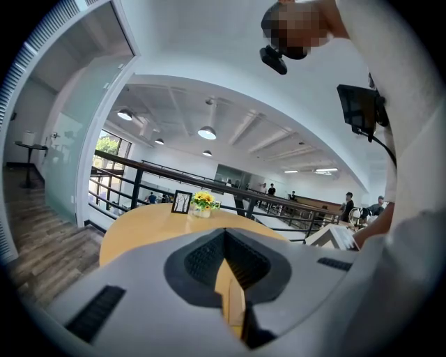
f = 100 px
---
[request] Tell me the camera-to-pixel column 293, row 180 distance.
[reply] 563 centimeters
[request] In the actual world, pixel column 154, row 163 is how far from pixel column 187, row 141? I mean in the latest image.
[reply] 233 centimeters
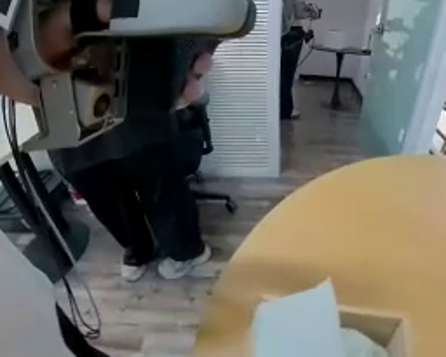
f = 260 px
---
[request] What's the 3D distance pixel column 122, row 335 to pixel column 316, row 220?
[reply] 110 centimeters
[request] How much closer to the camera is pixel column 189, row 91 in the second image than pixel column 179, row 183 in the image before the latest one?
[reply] 515 centimeters
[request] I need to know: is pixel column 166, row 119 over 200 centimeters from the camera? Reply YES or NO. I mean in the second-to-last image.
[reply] YES
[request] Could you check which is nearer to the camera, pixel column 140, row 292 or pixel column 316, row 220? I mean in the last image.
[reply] Pixel column 316, row 220
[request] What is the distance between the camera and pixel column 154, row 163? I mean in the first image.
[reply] 543 centimeters
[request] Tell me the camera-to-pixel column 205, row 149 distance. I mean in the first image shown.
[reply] 585 centimeters
